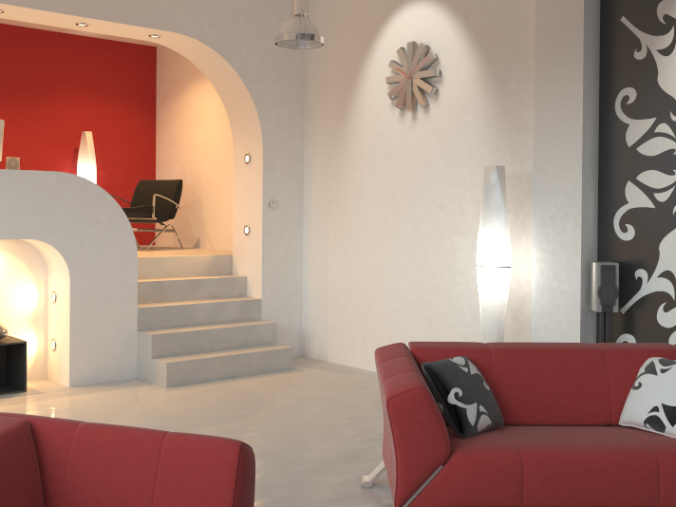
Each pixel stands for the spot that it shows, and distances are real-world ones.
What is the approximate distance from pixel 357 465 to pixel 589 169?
2.59m

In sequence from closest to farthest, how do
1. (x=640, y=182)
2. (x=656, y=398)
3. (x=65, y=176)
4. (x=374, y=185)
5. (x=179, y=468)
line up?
(x=179, y=468) < (x=656, y=398) < (x=640, y=182) < (x=65, y=176) < (x=374, y=185)

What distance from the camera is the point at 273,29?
8.02 m

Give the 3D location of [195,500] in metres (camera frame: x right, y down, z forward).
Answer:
(-0.45, 0.78, 2.69)

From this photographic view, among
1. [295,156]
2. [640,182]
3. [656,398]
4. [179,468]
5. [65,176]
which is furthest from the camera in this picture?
[295,156]

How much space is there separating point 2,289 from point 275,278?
97.9 inches

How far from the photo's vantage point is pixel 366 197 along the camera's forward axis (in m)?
7.65

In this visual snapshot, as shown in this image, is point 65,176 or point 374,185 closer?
point 65,176

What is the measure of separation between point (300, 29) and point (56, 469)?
4196mm

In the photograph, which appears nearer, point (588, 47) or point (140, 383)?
point (588, 47)

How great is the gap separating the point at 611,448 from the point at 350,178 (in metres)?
4.48

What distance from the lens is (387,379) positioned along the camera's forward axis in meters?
3.94

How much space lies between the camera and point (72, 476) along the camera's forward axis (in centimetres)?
277

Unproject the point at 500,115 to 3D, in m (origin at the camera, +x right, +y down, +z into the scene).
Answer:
(1.26, -1.07, 6.48)

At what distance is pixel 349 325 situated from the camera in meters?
7.87

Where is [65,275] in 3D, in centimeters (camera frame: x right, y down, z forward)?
(-221, 18, 687)

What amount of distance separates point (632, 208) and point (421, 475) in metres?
2.86

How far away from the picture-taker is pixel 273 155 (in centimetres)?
809

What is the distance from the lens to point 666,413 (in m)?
4.01

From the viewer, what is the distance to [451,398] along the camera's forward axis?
397cm

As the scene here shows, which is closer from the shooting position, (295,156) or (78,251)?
(78,251)

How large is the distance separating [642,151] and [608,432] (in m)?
2.27

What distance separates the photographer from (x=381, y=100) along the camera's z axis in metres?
7.48
